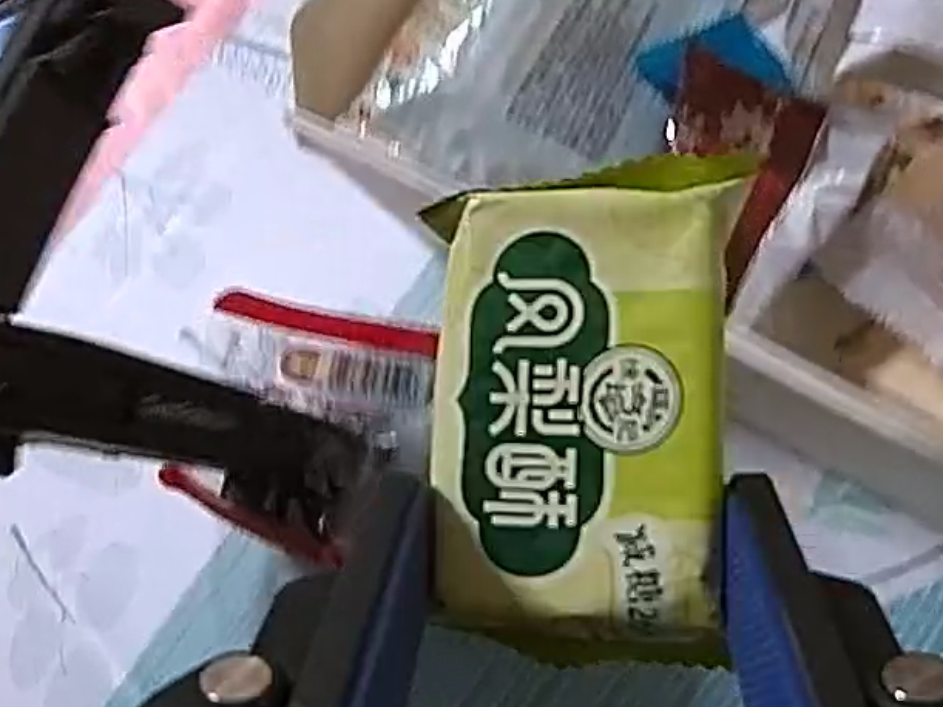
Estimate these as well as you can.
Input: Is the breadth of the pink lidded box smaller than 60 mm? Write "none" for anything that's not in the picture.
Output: none
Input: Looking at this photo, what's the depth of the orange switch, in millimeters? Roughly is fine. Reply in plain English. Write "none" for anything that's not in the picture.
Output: none
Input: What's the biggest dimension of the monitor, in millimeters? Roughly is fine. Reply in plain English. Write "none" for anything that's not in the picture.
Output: none
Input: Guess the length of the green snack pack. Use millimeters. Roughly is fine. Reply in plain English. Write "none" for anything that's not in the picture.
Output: It measures roughly 61 mm.
